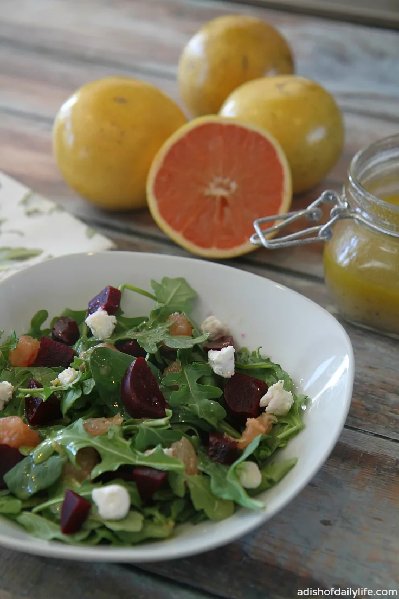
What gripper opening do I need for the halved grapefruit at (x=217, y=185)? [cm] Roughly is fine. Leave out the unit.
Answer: 10
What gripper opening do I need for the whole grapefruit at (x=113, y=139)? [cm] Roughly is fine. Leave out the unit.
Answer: 9
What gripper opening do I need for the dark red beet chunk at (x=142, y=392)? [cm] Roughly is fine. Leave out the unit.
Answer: 2
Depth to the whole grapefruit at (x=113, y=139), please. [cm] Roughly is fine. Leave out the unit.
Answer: 66
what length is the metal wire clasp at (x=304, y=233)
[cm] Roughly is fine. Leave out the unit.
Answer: 6
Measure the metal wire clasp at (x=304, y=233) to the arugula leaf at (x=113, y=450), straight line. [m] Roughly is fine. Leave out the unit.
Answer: 0.19
